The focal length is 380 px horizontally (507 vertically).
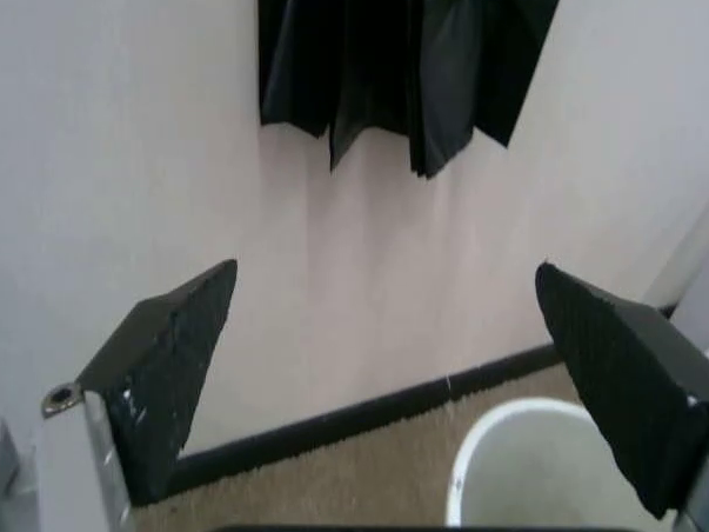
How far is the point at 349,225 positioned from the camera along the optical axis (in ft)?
1.527

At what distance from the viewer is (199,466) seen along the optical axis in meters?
0.529

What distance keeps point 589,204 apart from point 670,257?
0.394 metres

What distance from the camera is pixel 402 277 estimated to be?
21.38 inches

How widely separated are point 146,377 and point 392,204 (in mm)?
418

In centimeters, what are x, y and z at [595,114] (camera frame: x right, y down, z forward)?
(35.4, -16.6, 55.8)

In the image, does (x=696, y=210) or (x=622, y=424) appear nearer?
(x=622, y=424)

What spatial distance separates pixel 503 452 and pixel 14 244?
18.62 inches

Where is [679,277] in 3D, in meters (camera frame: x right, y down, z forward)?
(0.808, 0.021, 0.940)

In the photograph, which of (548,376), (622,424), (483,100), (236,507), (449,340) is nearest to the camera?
(622,424)

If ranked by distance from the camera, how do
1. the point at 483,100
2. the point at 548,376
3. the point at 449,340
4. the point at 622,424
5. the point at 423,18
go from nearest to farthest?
1. the point at 622,424
2. the point at 423,18
3. the point at 483,100
4. the point at 449,340
5. the point at 548,376

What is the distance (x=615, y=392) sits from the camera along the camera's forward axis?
0.091 meters

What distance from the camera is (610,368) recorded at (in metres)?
0.092

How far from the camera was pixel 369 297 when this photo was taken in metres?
0.533

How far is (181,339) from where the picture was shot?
0.093 meters

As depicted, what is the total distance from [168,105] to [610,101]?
589 mm

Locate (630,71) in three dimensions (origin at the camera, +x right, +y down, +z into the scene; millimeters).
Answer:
(397, -210, 547)

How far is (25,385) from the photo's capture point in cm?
38.1

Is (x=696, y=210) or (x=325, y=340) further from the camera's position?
(x=696, y=210)

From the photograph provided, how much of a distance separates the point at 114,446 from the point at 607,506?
464 millimetres

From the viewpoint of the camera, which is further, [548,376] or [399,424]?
[548,376]

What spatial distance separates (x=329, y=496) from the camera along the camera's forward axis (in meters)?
0.572

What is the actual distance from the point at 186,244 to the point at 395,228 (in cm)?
25.2
